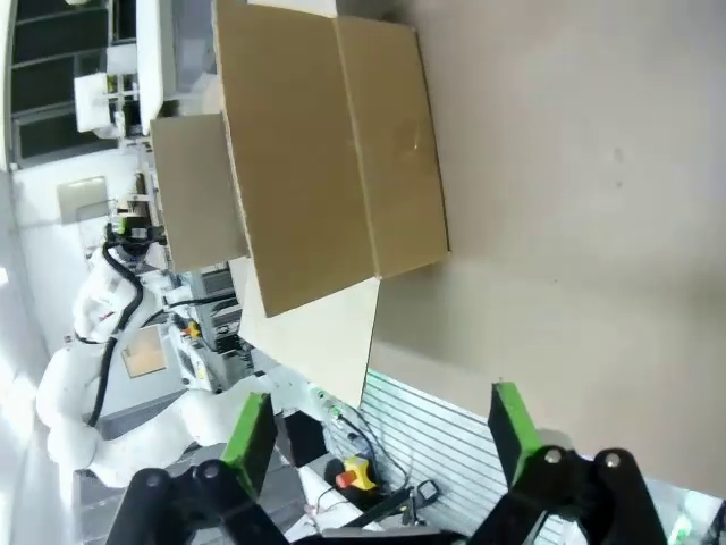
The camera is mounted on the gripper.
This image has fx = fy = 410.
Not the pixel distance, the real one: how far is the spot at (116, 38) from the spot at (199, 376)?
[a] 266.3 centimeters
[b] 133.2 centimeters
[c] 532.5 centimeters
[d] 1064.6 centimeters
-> [c] 532.5 centimeters
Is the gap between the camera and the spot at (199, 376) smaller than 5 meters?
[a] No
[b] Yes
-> [b] Yes
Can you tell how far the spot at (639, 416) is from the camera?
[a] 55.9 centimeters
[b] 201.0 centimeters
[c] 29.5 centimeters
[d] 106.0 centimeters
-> [c] 29.5 centimeters
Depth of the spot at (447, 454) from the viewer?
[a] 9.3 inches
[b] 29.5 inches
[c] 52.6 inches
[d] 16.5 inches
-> [b] 29.5 inches
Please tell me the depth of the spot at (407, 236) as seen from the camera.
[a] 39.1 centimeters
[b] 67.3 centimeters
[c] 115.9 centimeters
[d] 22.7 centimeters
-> [a] 39.1 centimeters
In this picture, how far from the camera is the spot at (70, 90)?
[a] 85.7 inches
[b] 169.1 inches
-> [b] 169.1 inches
